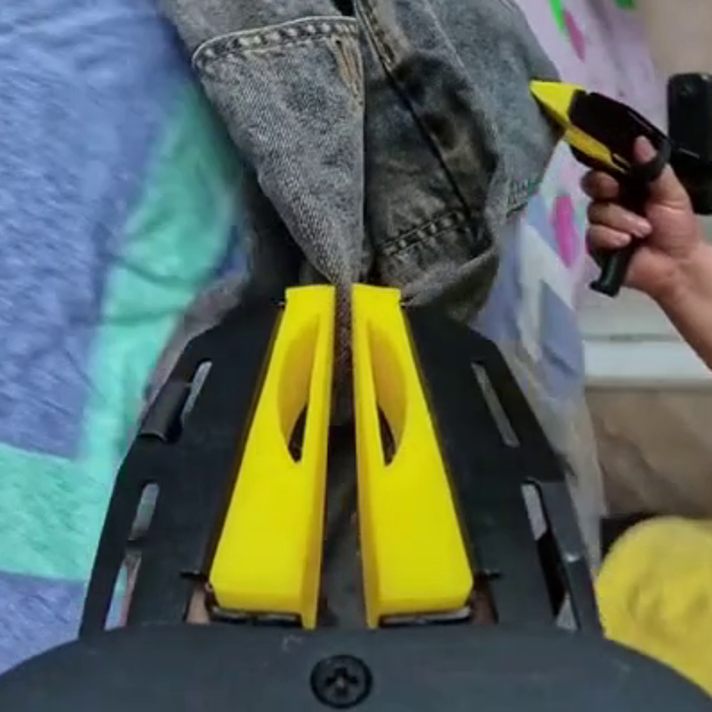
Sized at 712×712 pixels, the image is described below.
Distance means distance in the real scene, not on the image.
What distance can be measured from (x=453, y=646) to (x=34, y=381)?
0.680 feet

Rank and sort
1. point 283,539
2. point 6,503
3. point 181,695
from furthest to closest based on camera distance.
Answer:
1. point 6,503
2. point 283,539
3. point 181,695

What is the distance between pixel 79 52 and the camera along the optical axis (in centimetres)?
19.7

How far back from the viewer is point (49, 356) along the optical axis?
0.200m

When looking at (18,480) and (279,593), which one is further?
(18,480)

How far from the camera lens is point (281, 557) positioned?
70 millimetres

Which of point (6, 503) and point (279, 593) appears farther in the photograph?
point (6, 503)

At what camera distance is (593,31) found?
1116 mm

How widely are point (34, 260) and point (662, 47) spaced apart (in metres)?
2.037

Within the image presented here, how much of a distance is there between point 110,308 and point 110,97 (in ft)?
0.346

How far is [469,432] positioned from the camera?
3.44 inches

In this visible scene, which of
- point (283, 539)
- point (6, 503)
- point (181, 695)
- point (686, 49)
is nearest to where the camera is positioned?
point (181, 695)

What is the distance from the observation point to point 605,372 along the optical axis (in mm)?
2643

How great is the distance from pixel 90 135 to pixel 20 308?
8.9 centimetres

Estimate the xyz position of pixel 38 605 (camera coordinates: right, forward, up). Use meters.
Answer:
(-0.143, 0.190, -0.117)

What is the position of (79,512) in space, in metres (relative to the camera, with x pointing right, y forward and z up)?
(-0.126, 0.208, -0.074)

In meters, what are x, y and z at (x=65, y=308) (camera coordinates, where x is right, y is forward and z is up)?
(-0.131, 0.205, 0.018)

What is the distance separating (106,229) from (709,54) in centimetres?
201.2

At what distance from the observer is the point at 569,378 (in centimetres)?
66.7

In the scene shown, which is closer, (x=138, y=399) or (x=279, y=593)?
(x=279, y=593)

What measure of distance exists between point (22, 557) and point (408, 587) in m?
0.203

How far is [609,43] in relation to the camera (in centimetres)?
123.4

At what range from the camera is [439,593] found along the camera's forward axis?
0.218ft
